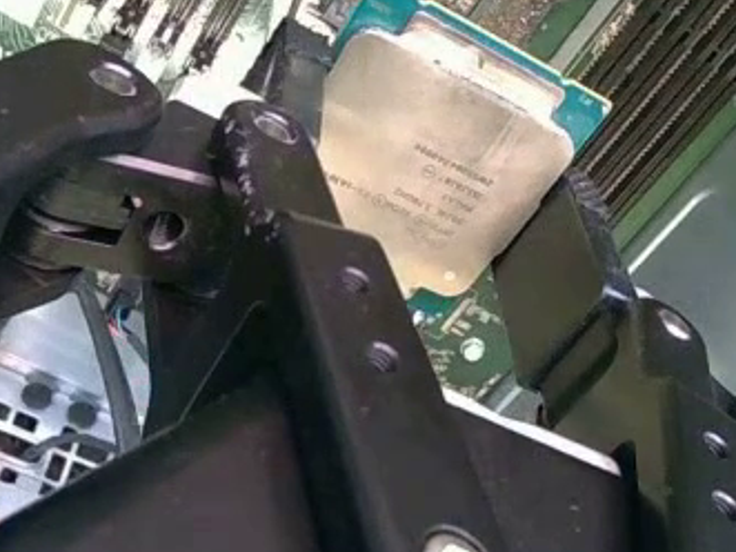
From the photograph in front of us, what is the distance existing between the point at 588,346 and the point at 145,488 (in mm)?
78

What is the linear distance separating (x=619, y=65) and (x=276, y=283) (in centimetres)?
17.6

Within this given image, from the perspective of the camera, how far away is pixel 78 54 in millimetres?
106

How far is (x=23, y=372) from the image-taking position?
0.307m

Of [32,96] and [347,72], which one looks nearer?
[32,96]

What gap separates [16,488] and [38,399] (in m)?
0.031

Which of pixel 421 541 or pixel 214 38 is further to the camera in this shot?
pixel 214 38

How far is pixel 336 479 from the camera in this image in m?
0.071

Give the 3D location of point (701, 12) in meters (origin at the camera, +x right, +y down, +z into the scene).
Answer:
(0.088, -0.069, 0.225)

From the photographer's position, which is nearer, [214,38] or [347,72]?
[347,72]

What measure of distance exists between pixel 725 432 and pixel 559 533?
29mm

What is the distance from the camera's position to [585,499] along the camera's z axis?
91 millimetres

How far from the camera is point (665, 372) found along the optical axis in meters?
0.113

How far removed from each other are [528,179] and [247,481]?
0.090m

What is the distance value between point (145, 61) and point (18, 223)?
14.0 cm

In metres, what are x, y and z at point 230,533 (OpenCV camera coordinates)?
(-0.010, 0.019, 0.068)

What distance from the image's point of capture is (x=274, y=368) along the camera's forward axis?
0.281 ft

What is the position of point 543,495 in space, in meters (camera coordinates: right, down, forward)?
(0.017, 0.021, 0.089)

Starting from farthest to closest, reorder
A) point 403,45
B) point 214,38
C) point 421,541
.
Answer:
point 214,38, point 403,45, point 421,541

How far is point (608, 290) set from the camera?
0.129 meters

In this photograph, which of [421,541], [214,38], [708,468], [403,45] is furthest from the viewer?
[214,38]

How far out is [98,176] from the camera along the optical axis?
0.102 meters

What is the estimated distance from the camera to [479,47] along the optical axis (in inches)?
5.35
